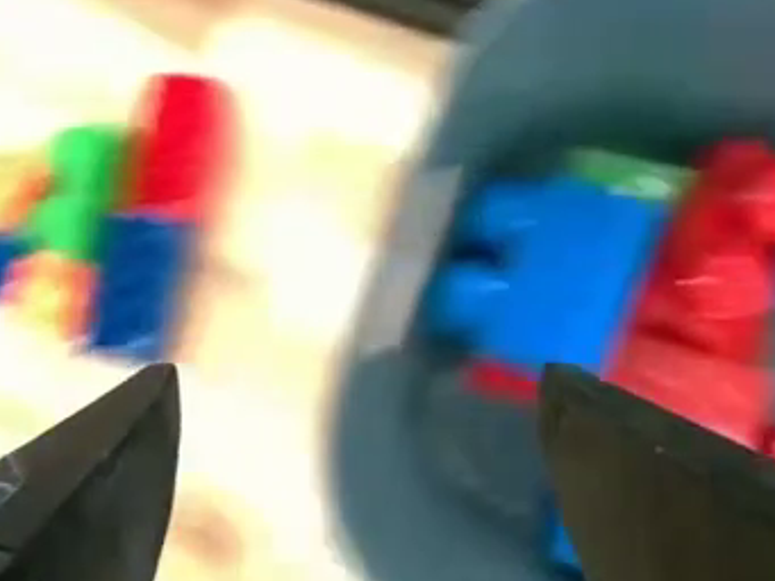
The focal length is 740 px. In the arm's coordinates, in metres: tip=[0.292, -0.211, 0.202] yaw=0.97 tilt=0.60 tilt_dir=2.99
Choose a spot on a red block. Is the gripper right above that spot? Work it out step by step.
Red block: at (189, 110)
Going straight down, the gripper lands at: (473, 403)
Gap right in the image ≈ -0.115 m
Gap up in the image ≈ 0.125 m
Image right, in the arm's axes = (cos(yaw), sin(yaw)) = (cos(0.97), sin(0.97)) = (0.565, 0.825)
Image up, in the arm's axes = (-sin(yaw), cos(yaw)) = (-0.825, 0.565)
Move = gap right * image right + gap up * image up = -0.115 * (0.565, 0.825) + 0.125 * (-0.825, 0.565) = (-0.168, -0.024) m
Target = tip + move = (0.292, -0.211) + (-0.168, -0.024) = (0.124, -0.235) m
Length of the move = sqrt((-0.168)^2 + (-0.024)^2) = 0.170 m
Lined up (within 0.02 m)? 0.170 >= 0.02, so no
